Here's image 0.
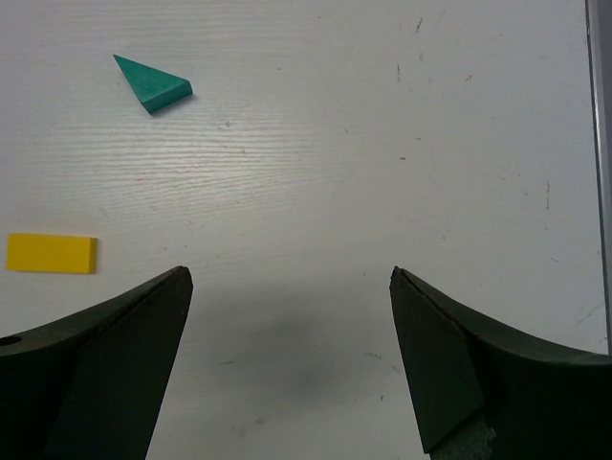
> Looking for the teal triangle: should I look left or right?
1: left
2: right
1
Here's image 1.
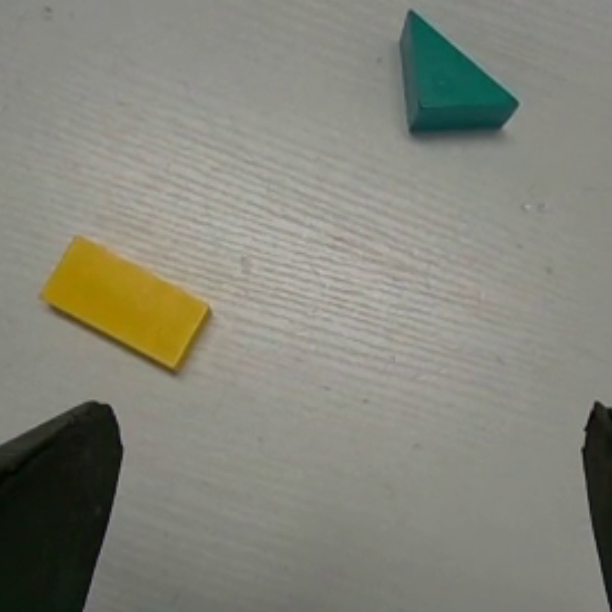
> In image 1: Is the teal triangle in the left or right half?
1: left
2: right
2
